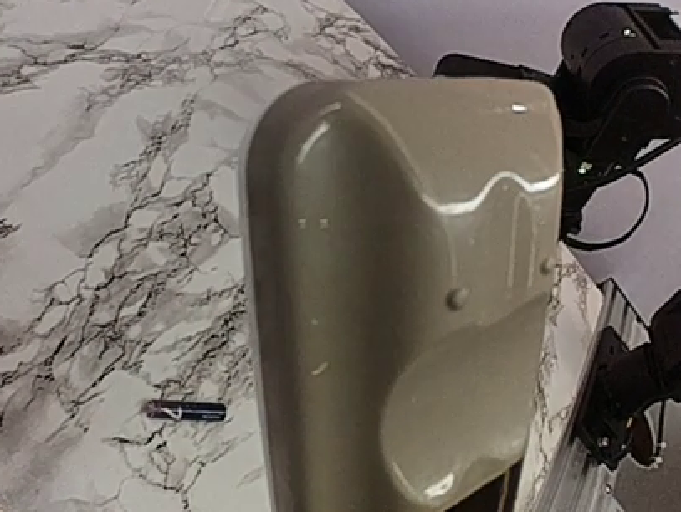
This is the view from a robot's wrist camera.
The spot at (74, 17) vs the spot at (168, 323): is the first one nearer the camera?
no
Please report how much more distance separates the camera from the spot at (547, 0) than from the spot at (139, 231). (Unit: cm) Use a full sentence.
Taking the spot at (139, 231) as the reference, the spot at (547, 0) is farther away by 28.5 cm.
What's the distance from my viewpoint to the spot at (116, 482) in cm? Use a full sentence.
Measured from the camera, the spot at (116, 482) is 24.9 cm away.
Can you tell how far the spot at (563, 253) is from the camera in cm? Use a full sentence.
In camera coordinates, the spot at (563, 253) has a depth of 68.4 cm.
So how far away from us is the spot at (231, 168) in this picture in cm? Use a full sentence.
The camera sees the spot at (231, 168) at a depth of 41.8 cm.
